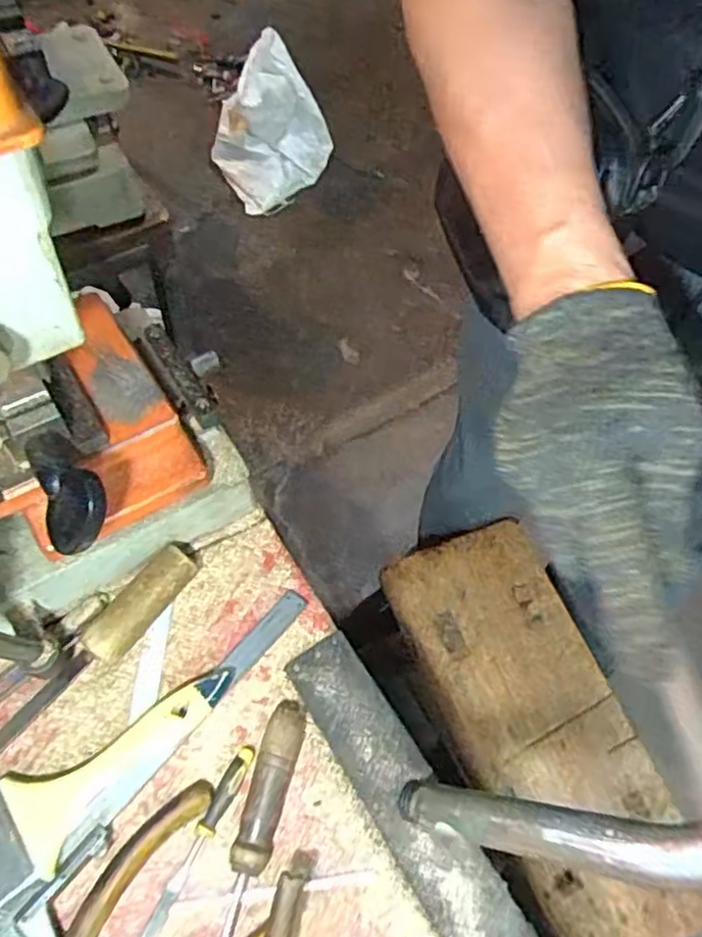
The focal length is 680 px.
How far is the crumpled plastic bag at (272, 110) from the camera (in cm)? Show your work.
Endpoints: (248, 52), (318, 180)
Real span ≈ 33.6 cm
Span in pixels = √((318 - 248)² + (180 - 52)²) = 146 px
Depth = focal length · real span / span in pixels = 680 · 33.6 / 146 = 156.5 cm
